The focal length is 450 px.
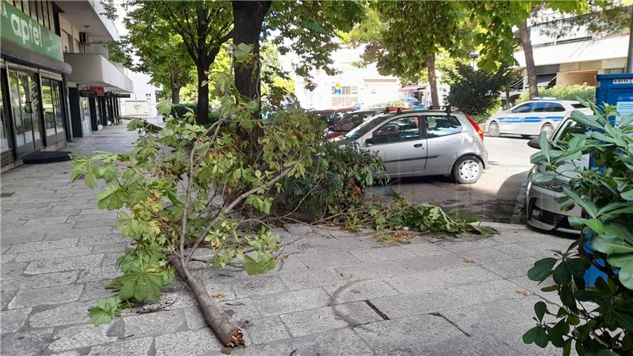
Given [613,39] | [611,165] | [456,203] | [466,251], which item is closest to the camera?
[611,165]

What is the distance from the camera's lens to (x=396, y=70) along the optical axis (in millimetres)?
11492

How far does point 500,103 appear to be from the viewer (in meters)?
28.1

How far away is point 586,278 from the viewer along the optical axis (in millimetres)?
3879

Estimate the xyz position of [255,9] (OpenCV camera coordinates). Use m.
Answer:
(-0.86, -2.40, 6.44)

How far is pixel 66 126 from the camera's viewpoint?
18781 mm

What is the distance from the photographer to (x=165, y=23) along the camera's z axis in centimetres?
1725

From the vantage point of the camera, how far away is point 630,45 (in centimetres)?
467

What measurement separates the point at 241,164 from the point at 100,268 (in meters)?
1.74

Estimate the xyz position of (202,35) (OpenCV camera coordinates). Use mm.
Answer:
(-3881, -4881, 15492)

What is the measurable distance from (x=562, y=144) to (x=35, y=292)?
13.6 ft

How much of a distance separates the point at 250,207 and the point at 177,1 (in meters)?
10.2

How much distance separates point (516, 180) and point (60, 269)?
9305 mm

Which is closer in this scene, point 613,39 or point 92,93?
point 92,93

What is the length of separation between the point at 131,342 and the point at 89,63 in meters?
18.5

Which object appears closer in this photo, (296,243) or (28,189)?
(296,243)

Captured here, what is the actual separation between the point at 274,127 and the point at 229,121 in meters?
0.66

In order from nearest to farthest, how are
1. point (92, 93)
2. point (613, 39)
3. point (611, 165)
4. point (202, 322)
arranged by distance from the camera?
point (611, 165), point (202, 322), point (92, 93), point (613, 39)

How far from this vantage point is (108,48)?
2088cm

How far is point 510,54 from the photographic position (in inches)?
339

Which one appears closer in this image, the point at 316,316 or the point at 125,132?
the point at 316,316

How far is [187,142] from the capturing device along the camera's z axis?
4.20 metres

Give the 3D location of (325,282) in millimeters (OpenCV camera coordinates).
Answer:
(84, 969, 4188)
